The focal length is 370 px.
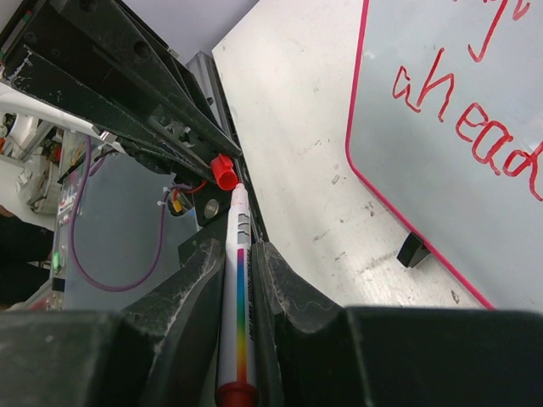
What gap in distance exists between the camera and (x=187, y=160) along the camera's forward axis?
214 millimetres

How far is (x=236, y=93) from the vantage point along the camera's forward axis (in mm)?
610

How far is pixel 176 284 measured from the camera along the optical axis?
9.2cm

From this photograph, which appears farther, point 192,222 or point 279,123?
point 192,222

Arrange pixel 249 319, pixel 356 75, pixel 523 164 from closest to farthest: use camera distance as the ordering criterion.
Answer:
pixel 249 319
pixel 523 164
pixel 356 75

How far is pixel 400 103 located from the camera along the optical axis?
0.294 m

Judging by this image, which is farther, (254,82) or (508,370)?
(254,82)

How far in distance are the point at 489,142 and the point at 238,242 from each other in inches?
7.01

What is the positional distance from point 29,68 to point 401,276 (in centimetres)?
32.2

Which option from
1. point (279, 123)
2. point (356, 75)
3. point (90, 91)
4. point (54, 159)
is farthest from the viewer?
point (54, 159)

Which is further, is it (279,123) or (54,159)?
(54,159)

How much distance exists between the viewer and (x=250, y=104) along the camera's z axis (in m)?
0.576

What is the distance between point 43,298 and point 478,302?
83.6cm

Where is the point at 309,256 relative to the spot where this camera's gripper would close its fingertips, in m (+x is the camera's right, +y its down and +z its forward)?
(0.055, 0.041, 0.265)

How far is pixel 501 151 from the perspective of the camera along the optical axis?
0.225 m

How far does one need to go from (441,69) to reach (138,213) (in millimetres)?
567

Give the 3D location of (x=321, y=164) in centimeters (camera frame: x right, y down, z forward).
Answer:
(6.0, -4.7, 44.9)

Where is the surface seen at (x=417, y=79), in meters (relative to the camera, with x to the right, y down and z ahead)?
(0.104, -0.089, 0.270)

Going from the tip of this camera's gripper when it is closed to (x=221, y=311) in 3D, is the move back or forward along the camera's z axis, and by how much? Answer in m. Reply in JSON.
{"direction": "back", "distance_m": 0.040}

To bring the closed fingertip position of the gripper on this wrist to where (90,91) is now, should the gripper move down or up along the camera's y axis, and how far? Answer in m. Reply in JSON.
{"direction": "up", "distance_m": 0.076}

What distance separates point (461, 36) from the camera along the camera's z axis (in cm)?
22.7

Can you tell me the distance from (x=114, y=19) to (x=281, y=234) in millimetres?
317

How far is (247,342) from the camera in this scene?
0.323 ft

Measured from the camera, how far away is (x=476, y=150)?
24.2 centimetres

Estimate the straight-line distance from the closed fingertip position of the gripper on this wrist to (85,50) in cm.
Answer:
13.0

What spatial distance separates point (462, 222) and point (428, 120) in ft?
0.251

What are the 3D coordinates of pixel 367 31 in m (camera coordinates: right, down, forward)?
(0.077, -0.139, 0.302)
